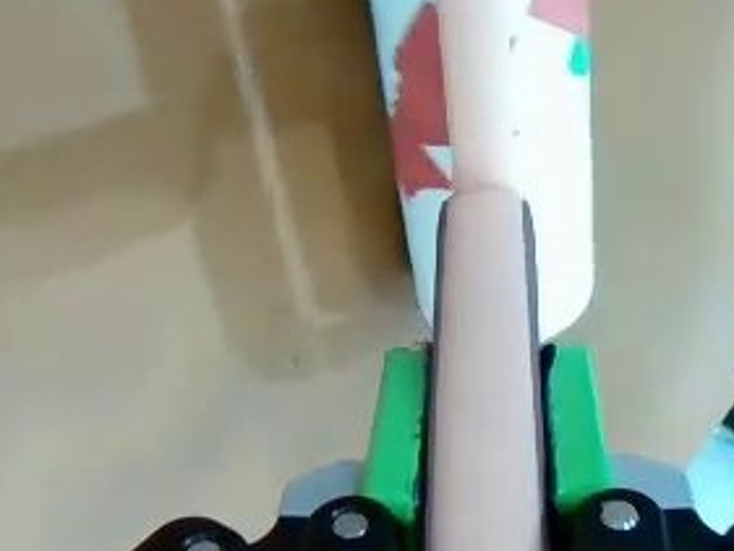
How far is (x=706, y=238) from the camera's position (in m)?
0.40

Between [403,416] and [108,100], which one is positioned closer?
[403,416]

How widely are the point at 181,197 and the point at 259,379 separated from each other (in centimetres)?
5.4

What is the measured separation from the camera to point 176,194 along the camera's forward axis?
18.1 centimetres

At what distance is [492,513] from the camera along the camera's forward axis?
0.11 meters

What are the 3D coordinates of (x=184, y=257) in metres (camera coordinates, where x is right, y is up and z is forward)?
(-0.037, 0.003, 0.187)

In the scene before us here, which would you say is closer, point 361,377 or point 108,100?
point 108,100

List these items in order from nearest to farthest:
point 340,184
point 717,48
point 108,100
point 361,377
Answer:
point 108,100
point 340,184
point 361,377
point 717,48

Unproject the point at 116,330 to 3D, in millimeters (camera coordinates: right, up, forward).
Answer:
(-49, -11, 181)

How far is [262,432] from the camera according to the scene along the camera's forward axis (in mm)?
224

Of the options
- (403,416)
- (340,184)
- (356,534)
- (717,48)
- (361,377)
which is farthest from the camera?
(717,48)

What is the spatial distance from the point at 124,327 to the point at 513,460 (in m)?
0.10

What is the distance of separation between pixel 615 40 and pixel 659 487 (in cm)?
19.9

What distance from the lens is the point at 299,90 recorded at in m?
0.19

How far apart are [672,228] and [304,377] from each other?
199 mm

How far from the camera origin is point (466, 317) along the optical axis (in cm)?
13.3

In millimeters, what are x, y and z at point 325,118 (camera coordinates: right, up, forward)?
(-9, 33, 202)

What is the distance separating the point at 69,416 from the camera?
0.18 metres

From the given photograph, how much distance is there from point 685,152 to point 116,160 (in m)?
0.25

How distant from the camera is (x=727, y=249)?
0.42 metres

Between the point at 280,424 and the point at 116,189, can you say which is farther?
the point at 280,424

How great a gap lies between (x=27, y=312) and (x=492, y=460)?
0.09 m

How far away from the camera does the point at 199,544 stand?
10.2cm
